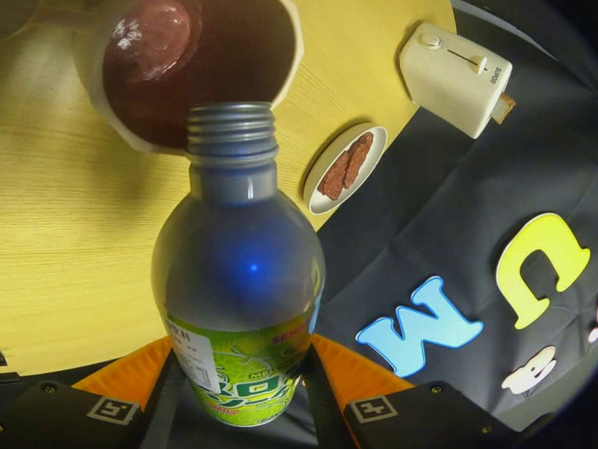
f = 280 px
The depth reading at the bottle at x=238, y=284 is 0.07 m.
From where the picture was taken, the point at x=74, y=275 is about 0.22 m away.
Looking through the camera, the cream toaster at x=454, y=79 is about 0.30 m away.
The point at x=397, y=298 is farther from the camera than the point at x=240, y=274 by 0.63 m.
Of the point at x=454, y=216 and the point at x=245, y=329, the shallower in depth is the point at x=245, y=329.
